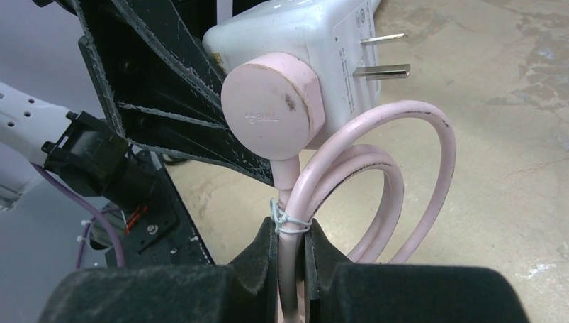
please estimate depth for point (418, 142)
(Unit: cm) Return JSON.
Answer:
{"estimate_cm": 35.3}
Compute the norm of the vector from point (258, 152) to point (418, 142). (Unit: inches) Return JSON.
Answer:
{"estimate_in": 11.5}
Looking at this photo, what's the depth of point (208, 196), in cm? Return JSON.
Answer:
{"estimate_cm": 44.0}
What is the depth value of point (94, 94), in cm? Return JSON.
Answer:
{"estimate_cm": 64.4}
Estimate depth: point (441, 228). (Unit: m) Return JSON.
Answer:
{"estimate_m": 0.289}
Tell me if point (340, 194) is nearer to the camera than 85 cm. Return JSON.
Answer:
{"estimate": true}
